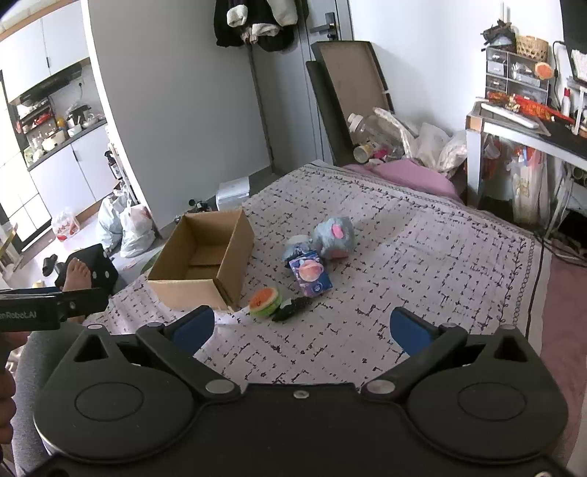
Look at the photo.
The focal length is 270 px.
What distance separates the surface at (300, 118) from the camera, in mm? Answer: Roughly 1515 mm.
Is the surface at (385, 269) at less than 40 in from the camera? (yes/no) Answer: yes
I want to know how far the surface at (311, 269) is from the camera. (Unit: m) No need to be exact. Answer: 0.47 m, roughly.
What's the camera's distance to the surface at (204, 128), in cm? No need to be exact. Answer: About 148 cm from the camera.
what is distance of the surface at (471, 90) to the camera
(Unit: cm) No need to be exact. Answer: About 77 cm from the camera.
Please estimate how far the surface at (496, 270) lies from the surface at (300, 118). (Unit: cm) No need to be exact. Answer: I get 139 cm.
